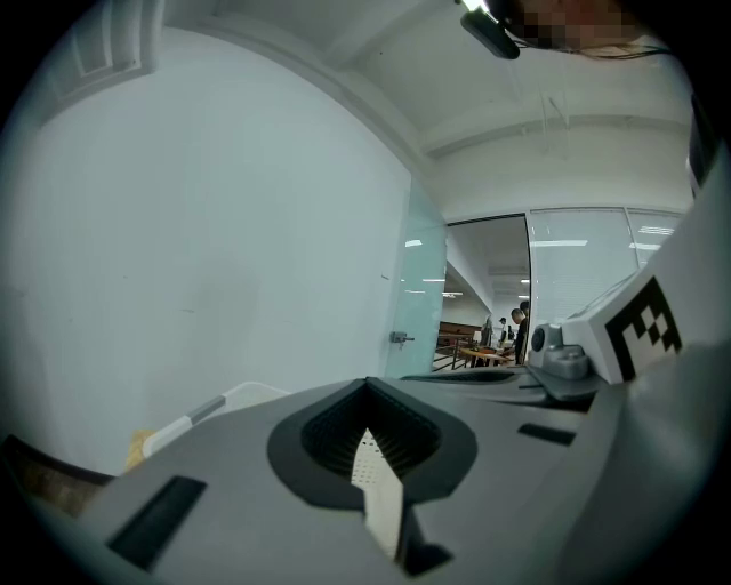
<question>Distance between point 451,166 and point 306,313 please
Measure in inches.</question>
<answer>About 101.9 in</answer>
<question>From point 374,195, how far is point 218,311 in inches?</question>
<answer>About 43.4 in</answer>
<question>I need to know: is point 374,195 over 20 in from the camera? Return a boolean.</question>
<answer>True</answer>
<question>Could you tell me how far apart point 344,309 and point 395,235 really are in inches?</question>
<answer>About 27.4 in</answer>
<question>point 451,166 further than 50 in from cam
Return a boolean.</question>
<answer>True</answer>
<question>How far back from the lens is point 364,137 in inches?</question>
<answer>About 38.6 in</answer>
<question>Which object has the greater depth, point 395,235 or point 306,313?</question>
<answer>Point 395,235</answer>
